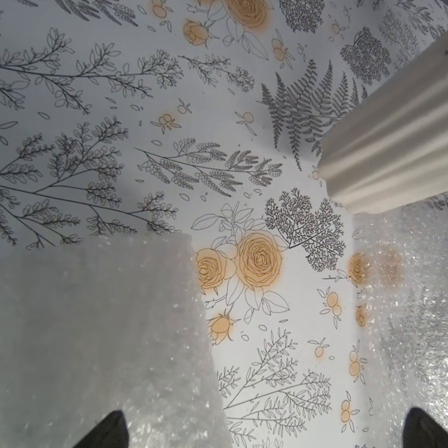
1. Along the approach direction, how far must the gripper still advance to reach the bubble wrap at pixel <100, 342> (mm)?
24 mm
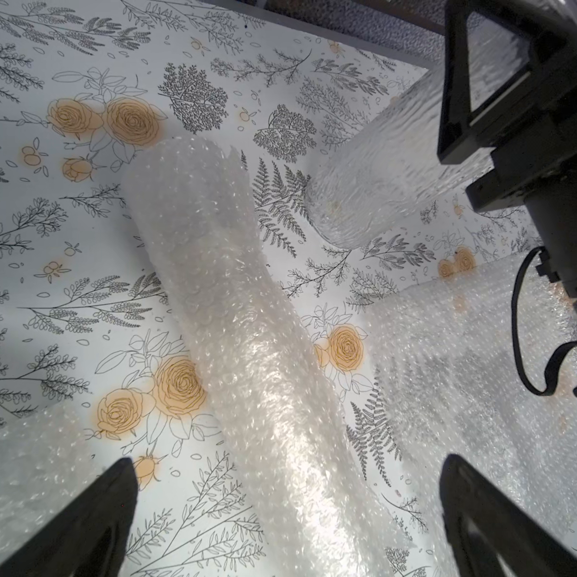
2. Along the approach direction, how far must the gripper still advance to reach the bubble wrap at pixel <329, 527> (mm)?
48 mm
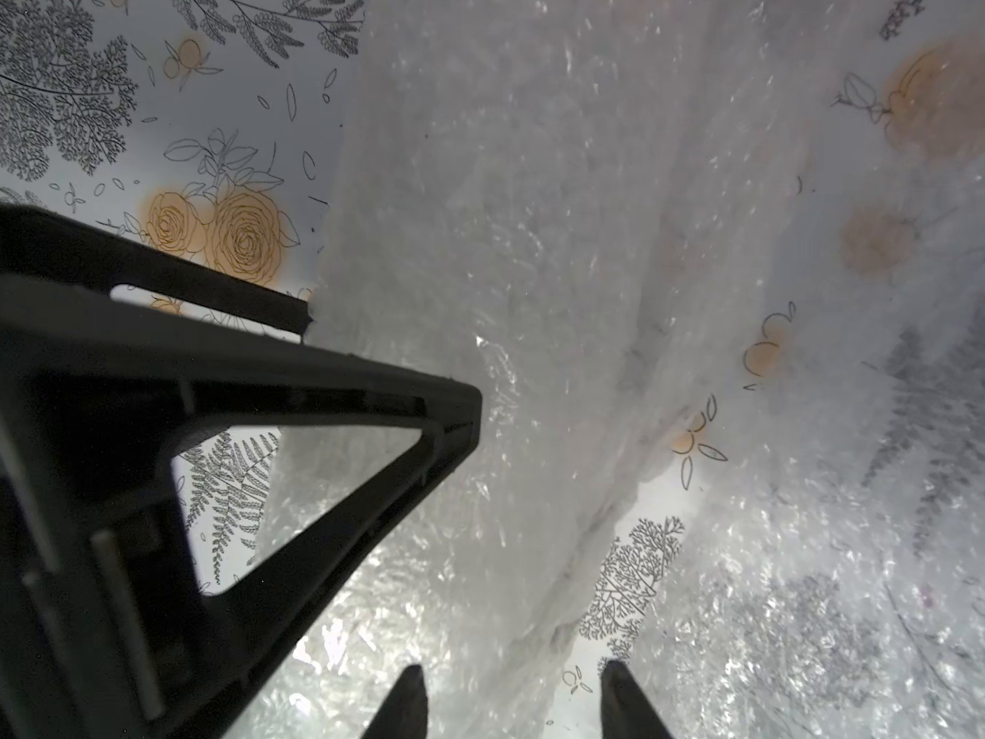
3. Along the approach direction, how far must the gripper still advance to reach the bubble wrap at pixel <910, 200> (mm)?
96 mm
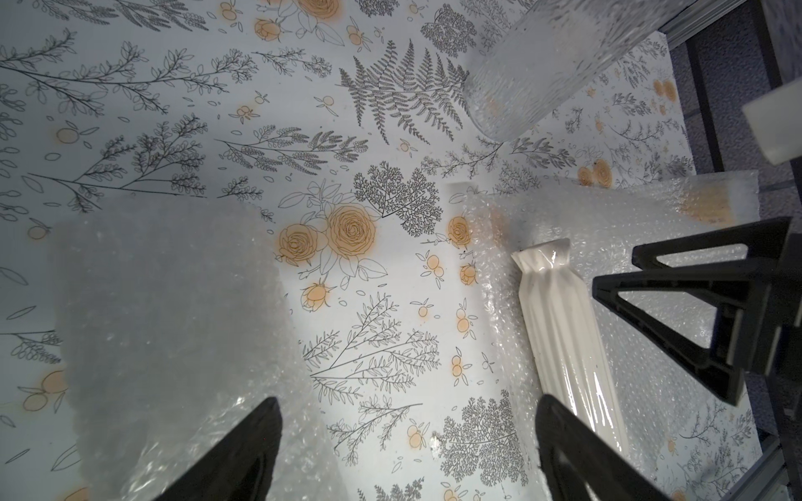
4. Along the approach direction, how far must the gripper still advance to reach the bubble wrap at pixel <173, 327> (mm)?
26 mm
